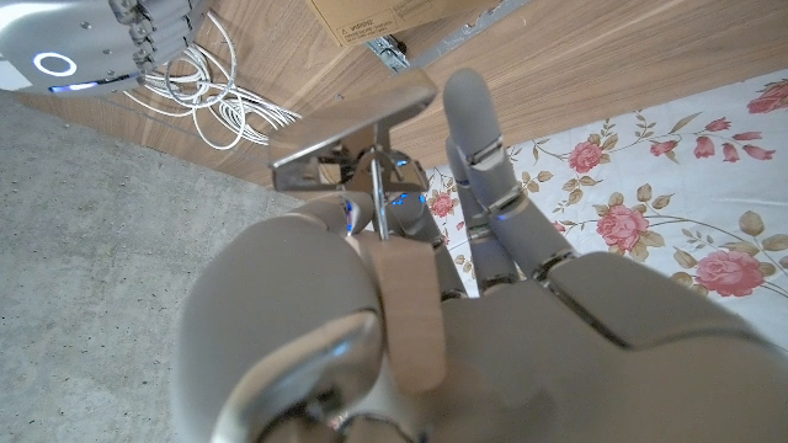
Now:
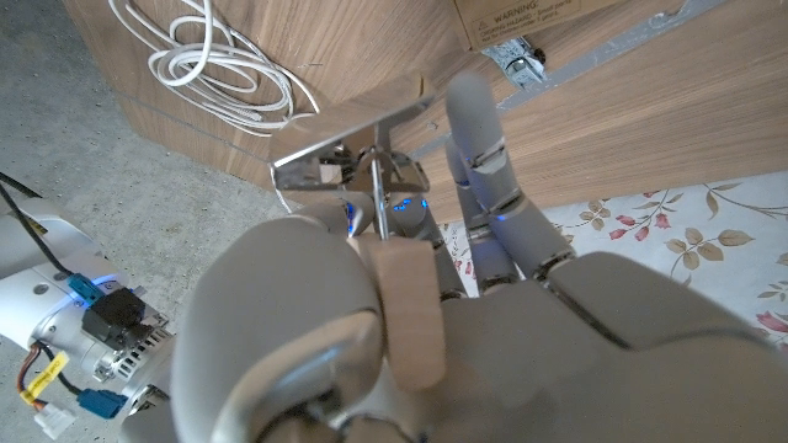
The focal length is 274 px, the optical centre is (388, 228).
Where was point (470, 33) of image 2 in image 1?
[338, 36]
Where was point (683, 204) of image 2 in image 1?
[521, 155]
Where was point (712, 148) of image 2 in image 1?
[526, 114]
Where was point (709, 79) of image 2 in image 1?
[507, 68]
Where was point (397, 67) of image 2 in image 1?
[300, 48]
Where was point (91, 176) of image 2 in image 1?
out of view
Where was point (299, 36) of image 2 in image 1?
[209, 17]
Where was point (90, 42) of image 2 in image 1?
out of view
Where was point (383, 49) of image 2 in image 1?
[286, 34]
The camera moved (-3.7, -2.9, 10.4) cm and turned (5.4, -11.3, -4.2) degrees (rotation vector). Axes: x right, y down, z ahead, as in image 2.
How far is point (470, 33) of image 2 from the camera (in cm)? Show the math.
In image 1: (338, 36)
Lens distortion: small, but non-square pixels can throw off triangulation
Depth ≈ 18.2 cm
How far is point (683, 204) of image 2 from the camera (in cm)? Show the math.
In image 1: (521, 155)
Lens distortion: small
Corrected for the turn = (521, 155) rotated by (-5.4, 11.3, 4.2) degrees = (597, 188)
Parallax in x = 597 − 683 = -86 px
Pixels from centre = 597 − 388 = 209 px
Depth = (focal length × move right − pixels from centre × move ahead) ÷ parallax = (274 × (-3.7) − 209 × 10.4) ÷ (-86) = (-1013.8 − 2173.6) ÷ (-86) = -3187.4 ÷ (-86) = 37.1 cm
